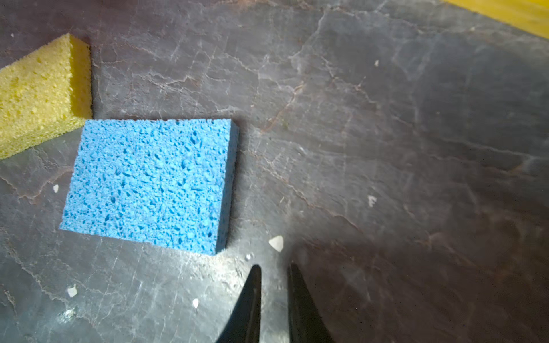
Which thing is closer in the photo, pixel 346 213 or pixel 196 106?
pixel 346 213

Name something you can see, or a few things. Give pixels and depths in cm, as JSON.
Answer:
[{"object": "floor", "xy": [154, 285], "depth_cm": 12.9}]

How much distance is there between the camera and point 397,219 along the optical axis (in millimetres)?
105

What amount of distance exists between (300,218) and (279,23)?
0.426 ft

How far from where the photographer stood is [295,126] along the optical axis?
12.6cm

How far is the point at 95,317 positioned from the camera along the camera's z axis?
135 millimetres

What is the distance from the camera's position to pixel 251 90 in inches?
5.40

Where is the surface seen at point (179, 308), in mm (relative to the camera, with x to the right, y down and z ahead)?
(-58, 85, 123)

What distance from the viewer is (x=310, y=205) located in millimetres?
116

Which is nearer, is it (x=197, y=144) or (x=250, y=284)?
(x=250, y=284)

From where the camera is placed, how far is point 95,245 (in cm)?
14.5

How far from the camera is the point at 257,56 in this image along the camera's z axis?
141 mm

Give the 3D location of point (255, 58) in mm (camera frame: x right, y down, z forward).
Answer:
(-11, -73, 141)

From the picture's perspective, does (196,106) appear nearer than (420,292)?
No

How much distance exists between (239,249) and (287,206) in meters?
0.04

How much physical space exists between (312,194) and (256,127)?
55 mm

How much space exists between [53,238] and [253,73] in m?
0.20

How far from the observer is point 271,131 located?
12.9cm
